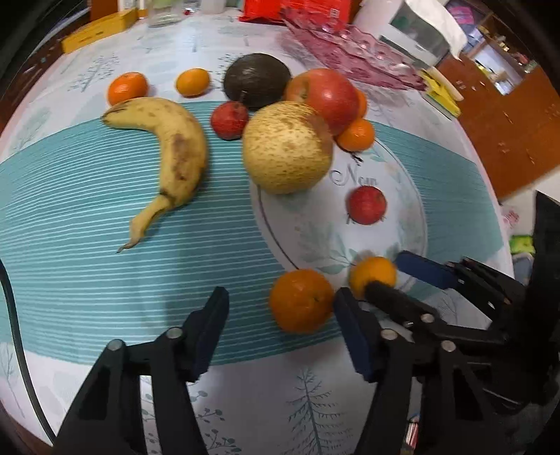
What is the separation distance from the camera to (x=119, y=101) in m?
0.13

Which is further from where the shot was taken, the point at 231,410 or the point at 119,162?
the point at 119,162

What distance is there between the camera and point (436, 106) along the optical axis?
1.224 ft

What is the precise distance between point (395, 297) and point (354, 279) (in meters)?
0.04

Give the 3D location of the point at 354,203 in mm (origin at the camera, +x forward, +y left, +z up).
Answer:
(164, -61, 27)

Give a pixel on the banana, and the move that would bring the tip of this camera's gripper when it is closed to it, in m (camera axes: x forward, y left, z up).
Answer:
[175, 154], offset (-0.008, 0.068, 0.089)

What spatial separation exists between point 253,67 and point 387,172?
6.96 inches

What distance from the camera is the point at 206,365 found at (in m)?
0.07

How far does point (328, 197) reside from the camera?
178 mm

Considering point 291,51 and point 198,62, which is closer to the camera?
point 198,62

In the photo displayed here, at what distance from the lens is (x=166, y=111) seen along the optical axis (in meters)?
0.13

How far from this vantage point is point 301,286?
11.2 cm

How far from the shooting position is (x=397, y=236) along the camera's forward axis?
18.9 centimetres

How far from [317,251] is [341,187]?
6.6cm

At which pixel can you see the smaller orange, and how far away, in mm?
(373,275), 141 mm

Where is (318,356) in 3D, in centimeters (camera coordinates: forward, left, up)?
(13.7, -2.9, -8.6)

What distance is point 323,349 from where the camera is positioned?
14.0 centimetres

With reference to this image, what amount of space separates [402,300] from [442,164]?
0.31 m

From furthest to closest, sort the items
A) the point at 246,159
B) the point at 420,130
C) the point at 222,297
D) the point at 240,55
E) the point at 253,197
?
the point at 420,130, the point at 240,55, the point at 253,197, the point at 246,159, the point at 222,297
